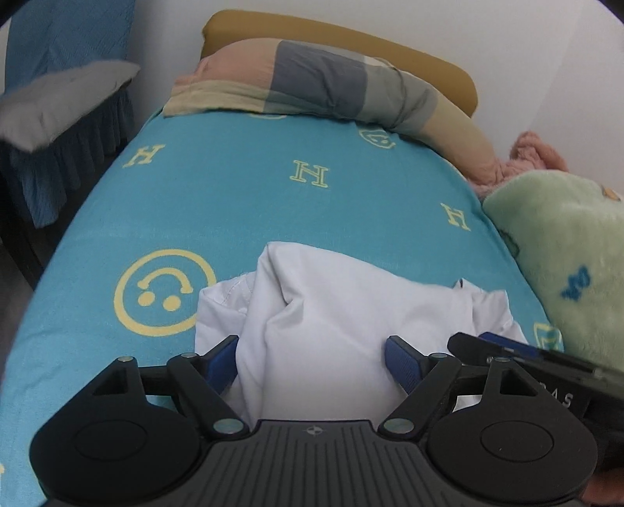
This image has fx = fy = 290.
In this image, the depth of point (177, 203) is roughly 0.24 m.
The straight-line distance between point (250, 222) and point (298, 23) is 0.69 m.
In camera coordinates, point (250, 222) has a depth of 0.24 m.
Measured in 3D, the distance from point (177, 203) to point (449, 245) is 0.29 m.
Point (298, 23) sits 0.56 m from the camera.
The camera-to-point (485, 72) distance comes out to 0.70 m.
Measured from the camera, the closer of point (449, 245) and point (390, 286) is point (390, 286).
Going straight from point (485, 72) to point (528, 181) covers 0.77 m.
